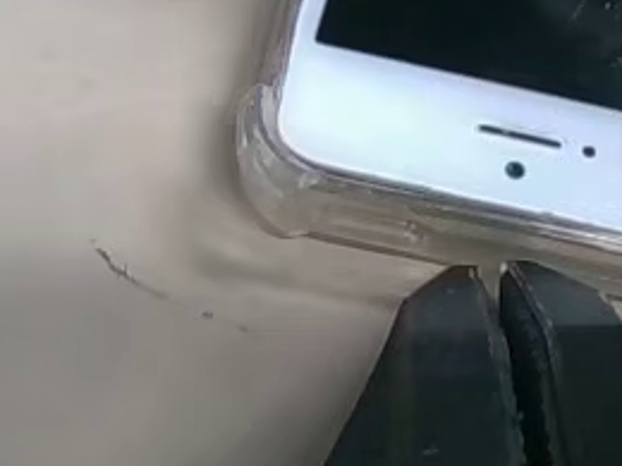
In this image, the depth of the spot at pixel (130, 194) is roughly 0.11 m.
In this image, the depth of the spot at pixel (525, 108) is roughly 0.11 m.
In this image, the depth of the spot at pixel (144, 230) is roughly 0.11 m.
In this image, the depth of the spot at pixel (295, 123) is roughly 0.10 m.
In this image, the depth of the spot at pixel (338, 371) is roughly 0.10 m.
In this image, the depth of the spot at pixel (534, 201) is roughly 0.10 m.
